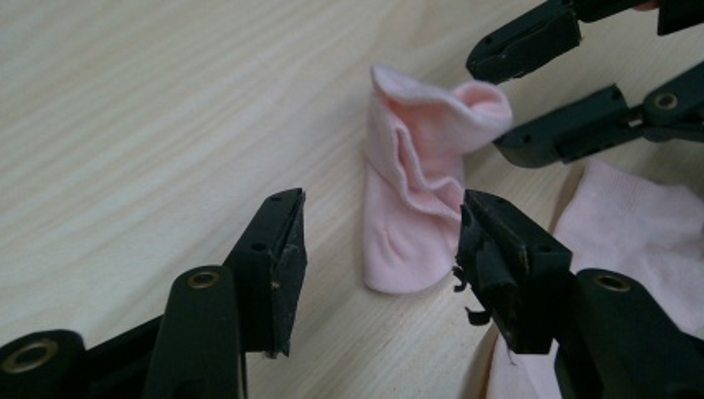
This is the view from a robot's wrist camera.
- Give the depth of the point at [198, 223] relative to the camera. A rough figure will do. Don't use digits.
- Fifteen centimetres.
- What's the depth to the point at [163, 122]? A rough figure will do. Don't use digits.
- Sixteen centimetres.
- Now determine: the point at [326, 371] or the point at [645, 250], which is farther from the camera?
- The point at [645, 250].
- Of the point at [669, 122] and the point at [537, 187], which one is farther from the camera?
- The point at [537, 187].
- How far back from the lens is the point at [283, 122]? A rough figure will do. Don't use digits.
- Seventeen centimetres.
